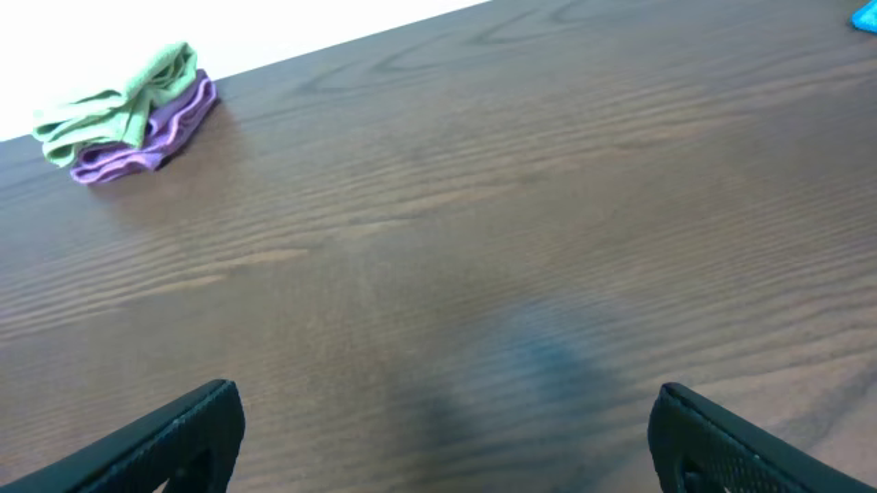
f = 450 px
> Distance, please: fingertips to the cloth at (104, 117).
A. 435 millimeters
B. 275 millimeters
A
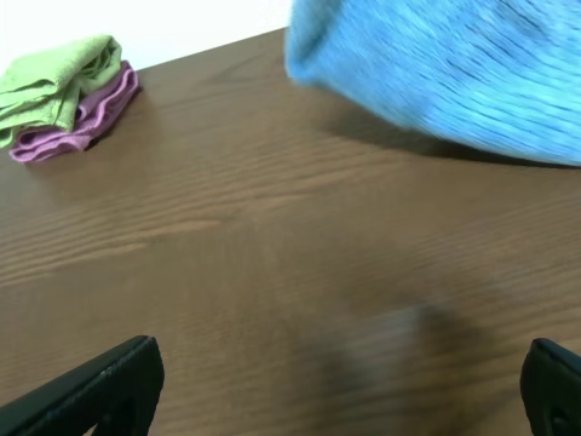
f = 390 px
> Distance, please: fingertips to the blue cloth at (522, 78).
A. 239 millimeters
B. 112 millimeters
A
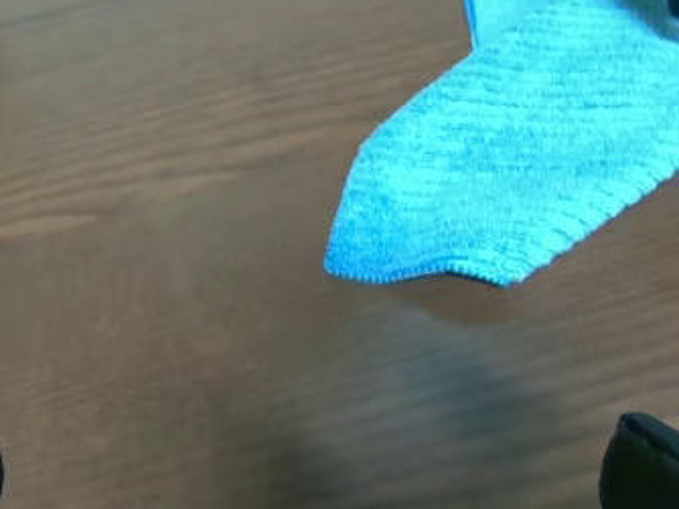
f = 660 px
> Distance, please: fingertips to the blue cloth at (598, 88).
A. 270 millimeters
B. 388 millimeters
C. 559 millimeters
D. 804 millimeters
A
